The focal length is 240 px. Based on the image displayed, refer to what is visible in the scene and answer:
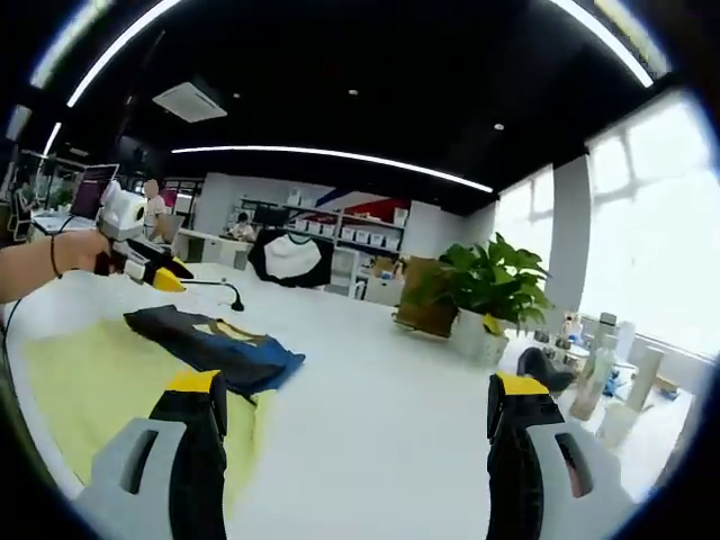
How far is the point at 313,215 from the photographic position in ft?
17.77

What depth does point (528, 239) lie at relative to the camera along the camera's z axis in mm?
2607

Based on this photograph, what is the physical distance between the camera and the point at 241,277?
1.02 m

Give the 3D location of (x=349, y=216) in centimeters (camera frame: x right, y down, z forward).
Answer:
(-18.6, -119.1, 529.6)

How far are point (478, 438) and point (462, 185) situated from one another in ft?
15.91

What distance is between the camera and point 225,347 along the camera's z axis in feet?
1.15

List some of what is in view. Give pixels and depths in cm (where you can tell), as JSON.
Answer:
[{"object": "garment", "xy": [214, 342], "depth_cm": 34.9}, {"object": "yellow template", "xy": [79, 388]}]

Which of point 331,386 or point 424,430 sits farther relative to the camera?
point 331,386

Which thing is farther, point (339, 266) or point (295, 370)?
point (339, 266)

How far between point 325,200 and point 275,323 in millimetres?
5304

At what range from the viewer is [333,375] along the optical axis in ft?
1.24

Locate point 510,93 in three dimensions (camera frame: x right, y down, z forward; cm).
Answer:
(143.8, -165.2, 141.7)

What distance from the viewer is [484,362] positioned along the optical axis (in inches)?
21.01

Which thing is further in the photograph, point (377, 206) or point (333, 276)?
point (377, 206)

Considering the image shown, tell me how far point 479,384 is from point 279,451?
0.42 m

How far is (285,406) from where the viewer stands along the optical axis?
25.9 centimetres

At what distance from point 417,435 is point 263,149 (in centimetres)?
467.5

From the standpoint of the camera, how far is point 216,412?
76mm
